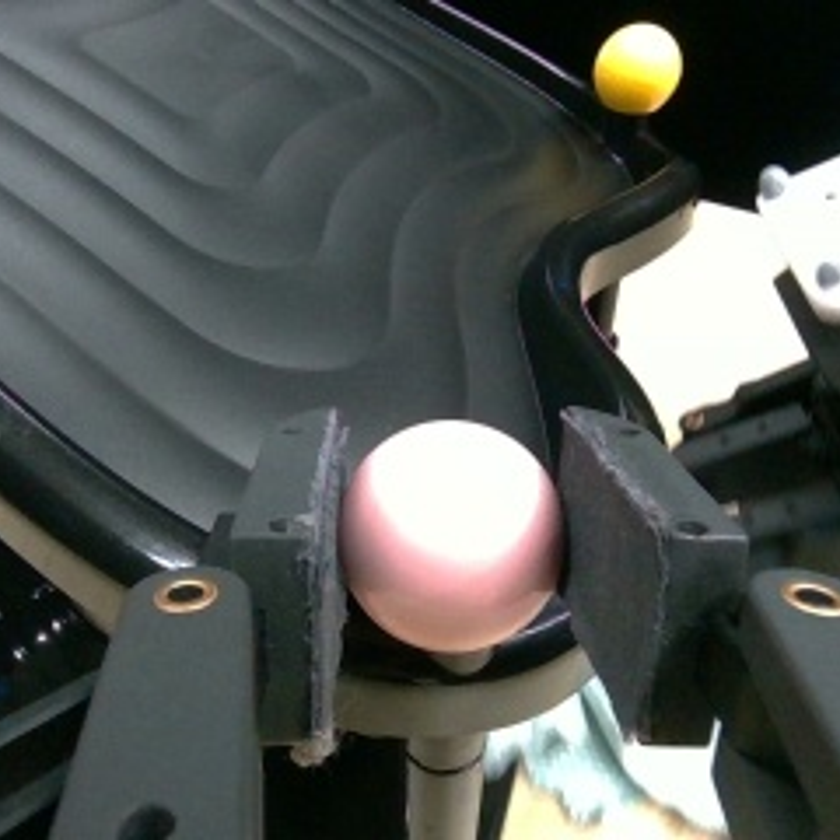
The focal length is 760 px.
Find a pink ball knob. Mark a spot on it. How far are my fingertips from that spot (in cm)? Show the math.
Where the fingertips would meet: at (449, 471), depth: about 11.4 cm
Pink ball knob: at (449, 519), depth: about 9.2 cm
Ahead = object depth - fingertip depth = 9.2 - 11.4 = -2.2 cm
Right of the fingertips: about -0.2 cm
Down from the fingertips: about 0.5 cm
Straight-line distance = sqrt(ahead^2 + right^2 + down^2) = sqrt((-2.2)^2 + (-0.2)^2 + 0.5^2) = 2.3 cm
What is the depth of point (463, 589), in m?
0.09
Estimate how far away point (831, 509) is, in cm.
16.8
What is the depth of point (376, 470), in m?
0.10
